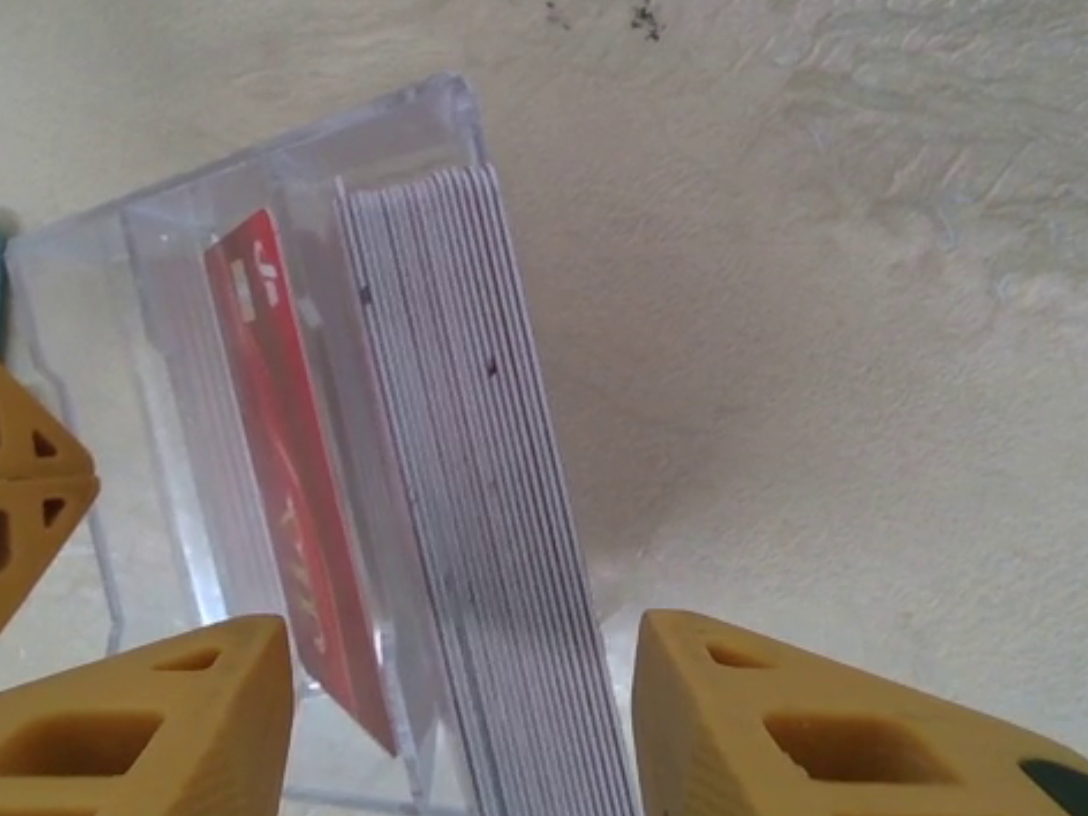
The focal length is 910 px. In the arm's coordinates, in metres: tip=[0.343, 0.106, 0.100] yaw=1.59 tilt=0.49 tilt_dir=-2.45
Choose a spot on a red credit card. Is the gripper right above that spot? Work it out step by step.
Red credit card: at (312, 482)
Going straight down, the gripper lands at: (493, 615)
Gap right in the image ≈ -0.041 m
Gap up in the image ≈ 0.004 m
Image right, in the arm's axes = (cos(yaw), sin(yaw)) = (cos(1.59), sin(1.59)) = (-0.019, 1.000)
Image up, in the arm's axes = (-sin(yaw), cos(yaw)) = (-1.000, -0.019)
Move = gap right · image right + gap up · image up = -0.041 · (-0.019, 1.000) + 0.004 · (-1.000, -0.019) = (-0.003, -0.041) m
New position = tip + move = (0.343, 0.106) + (-0.003, -0.041) = (0.340, 0.065) m
Length of the move = √((-0.003)² + (-0.041)²) = 0.041 m
Lined up (within 0.02 m)? 0.041 ≥ 0.02, so no
